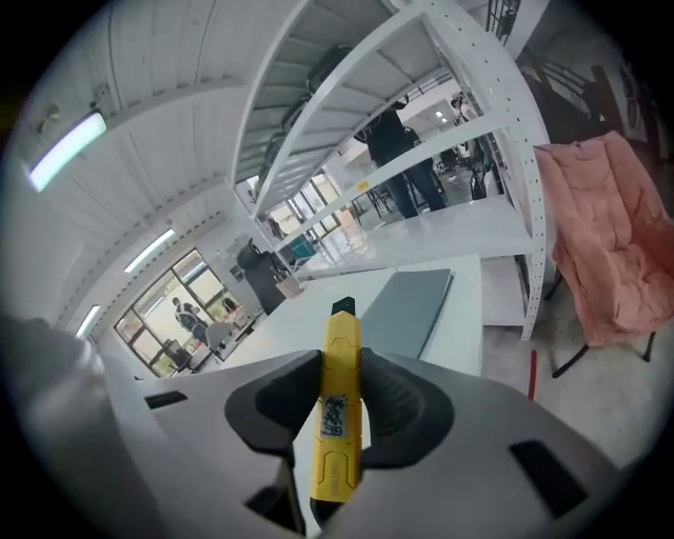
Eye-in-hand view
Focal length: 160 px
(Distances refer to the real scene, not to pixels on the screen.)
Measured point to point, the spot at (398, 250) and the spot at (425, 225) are 32.7 centimetres apart.
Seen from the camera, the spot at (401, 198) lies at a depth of 141.5 centimetres.
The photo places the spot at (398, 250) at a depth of 92.5 centimetres.
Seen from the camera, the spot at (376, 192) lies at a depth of 394.3 centimetres.
